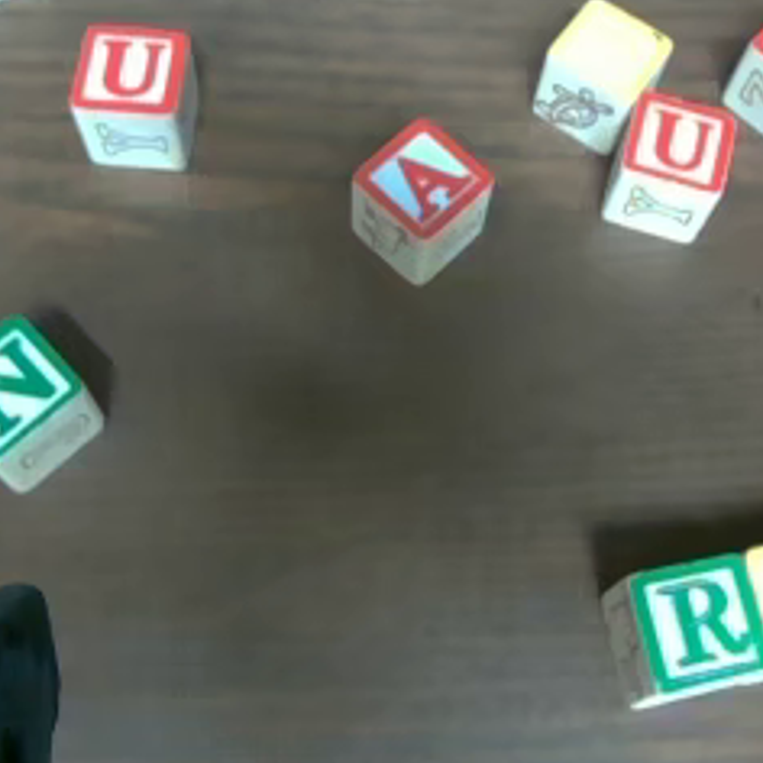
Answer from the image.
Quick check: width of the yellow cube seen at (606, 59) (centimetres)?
approximately 3.0 cm
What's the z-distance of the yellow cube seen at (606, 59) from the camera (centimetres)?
approximately 31.7 cm
